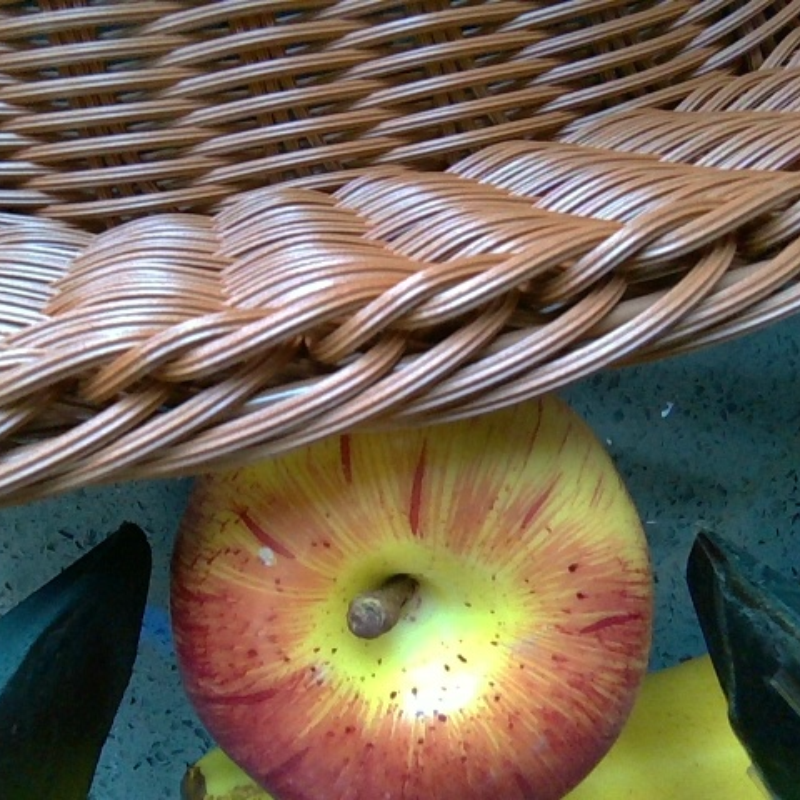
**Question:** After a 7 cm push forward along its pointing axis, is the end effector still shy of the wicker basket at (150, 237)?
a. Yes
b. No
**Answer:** b

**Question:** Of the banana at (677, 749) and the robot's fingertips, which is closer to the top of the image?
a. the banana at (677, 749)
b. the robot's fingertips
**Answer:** b

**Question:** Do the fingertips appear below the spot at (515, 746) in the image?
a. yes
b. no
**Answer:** b

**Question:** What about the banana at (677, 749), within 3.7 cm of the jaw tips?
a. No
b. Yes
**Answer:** a

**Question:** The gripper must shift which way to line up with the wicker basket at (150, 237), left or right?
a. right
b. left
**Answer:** b

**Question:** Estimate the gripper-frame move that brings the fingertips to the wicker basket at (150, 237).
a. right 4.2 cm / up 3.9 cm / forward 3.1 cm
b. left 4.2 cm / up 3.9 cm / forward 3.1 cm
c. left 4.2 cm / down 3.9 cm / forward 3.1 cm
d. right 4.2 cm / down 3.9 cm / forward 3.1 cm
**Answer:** b

